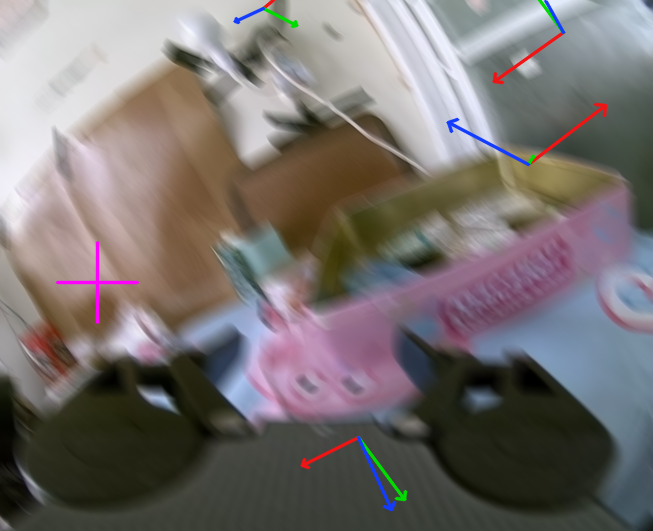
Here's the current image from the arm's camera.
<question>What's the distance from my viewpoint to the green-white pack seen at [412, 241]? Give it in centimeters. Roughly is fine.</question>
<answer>33 centimetres.</answer>
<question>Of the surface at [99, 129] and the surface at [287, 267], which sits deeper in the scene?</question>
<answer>The surface at [99, 129].</answer>
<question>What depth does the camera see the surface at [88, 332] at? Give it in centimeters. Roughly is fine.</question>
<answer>64 centimetres.</answer>
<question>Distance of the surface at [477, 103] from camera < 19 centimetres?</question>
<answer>Nope.</answer>
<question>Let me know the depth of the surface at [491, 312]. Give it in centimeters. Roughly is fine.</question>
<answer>19 centimetres.</answer>
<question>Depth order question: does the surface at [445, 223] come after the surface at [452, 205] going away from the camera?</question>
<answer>Nope.</answer>
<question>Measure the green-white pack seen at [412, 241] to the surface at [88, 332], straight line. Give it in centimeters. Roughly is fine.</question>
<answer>83 centimetres.</answer>
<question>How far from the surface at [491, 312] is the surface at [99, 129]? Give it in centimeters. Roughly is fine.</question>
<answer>79 centimetres.</answer>
